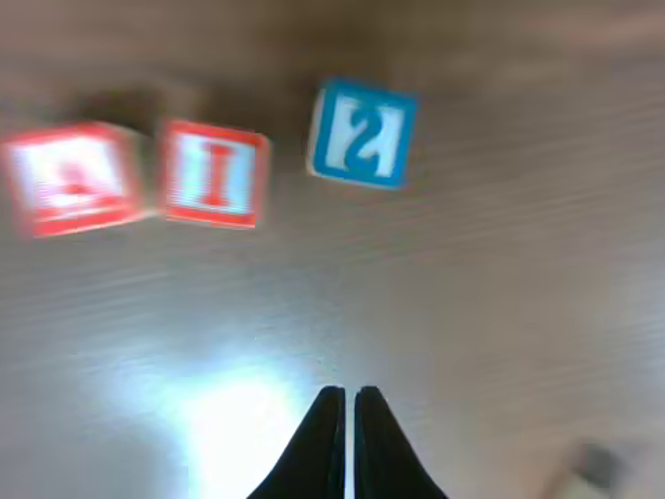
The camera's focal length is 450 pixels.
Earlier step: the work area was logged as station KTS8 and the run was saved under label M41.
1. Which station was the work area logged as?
The work area was logged as station KTS8.
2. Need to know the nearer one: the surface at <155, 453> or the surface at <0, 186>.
surface at <0, 186>
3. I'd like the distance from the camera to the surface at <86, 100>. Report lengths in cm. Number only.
15.8
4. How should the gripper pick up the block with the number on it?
Grip it gently by opposite sides.
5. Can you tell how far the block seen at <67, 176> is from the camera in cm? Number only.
13.4
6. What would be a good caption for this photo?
A dark gripper points toward toy blocks on a shiny surface.
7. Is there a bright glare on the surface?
Yes, there is a bright glare on the surface.
